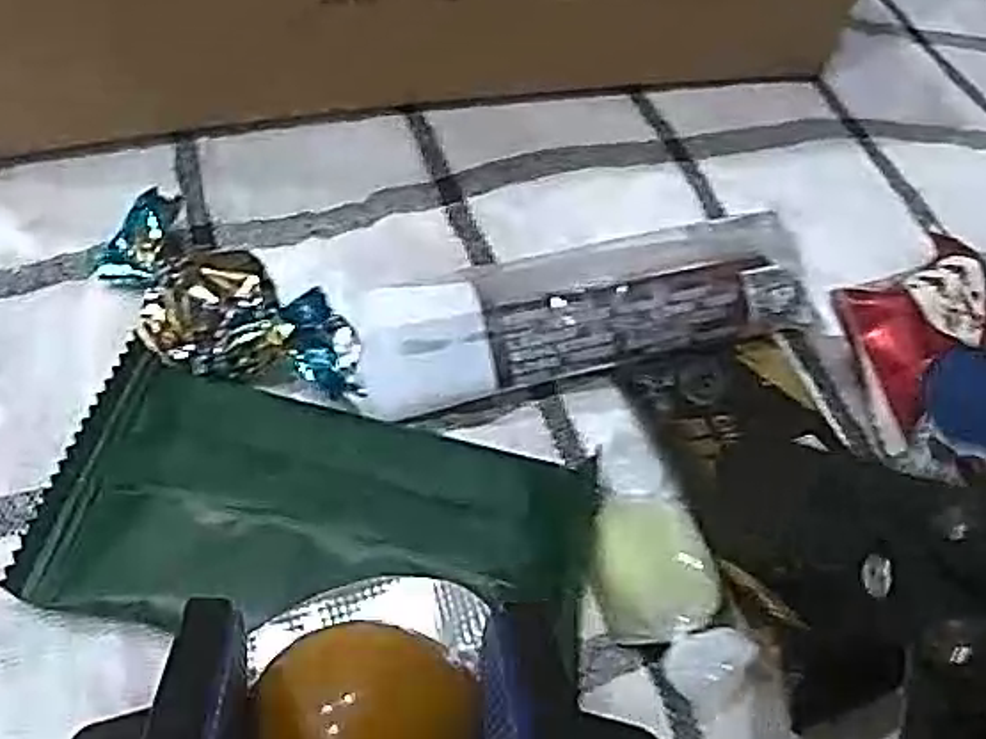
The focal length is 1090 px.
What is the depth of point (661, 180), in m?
0.25
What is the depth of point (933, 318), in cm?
20.4
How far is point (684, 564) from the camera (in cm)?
17.7
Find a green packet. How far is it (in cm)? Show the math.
Pixel: (192, 485)
Edges: (59, 468), (577, 602)
Span in the image = sqrt((577 - 59)^2 + (602 - 468)^2) = 535 px
Physical span ≈ 8.9 cm
Distance from the camera = focal length * physical span / span in the image = 1090 * 8.9 / 535 = 18.1 cm
